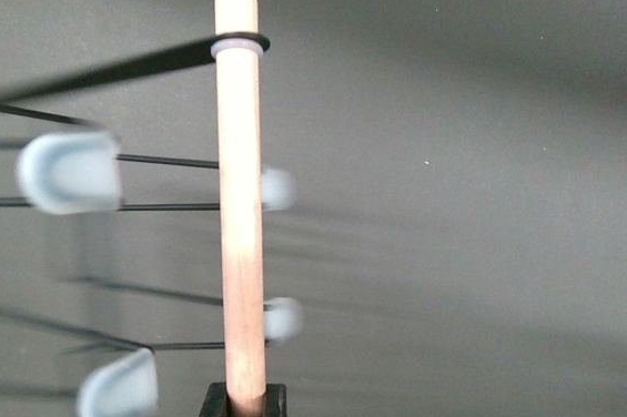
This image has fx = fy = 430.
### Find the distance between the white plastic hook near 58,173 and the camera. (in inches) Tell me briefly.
It's roughly 5.8 in from the lens.

